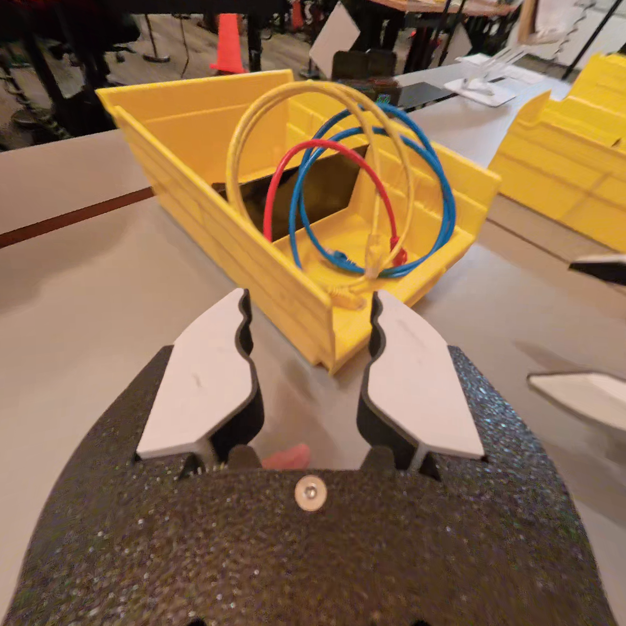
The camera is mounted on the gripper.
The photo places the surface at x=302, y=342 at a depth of 19.4 cm.
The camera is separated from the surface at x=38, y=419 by 17.0 cm.
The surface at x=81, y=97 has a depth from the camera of 148.9 cm.
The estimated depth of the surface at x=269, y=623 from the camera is 3.6 cm.
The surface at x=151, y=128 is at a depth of 25.5 cm.
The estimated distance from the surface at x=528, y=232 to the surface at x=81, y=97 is 225.6 cm.
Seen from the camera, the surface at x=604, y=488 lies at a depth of 18.9 cm.
